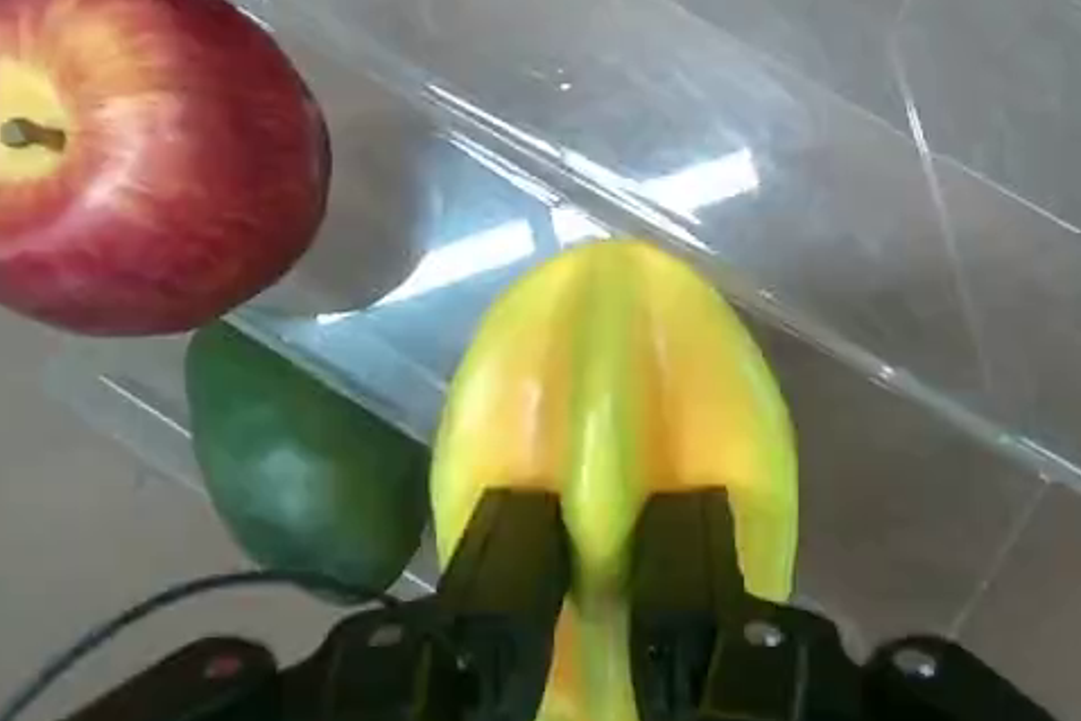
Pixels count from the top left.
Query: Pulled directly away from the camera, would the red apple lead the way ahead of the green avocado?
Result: no
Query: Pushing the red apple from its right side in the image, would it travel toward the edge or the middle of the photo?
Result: the edge
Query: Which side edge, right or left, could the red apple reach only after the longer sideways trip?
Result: right
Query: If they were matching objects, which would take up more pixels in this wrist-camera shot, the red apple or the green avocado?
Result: the red apple
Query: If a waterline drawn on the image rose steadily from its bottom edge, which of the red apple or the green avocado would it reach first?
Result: the green avocado
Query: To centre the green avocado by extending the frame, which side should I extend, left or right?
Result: left
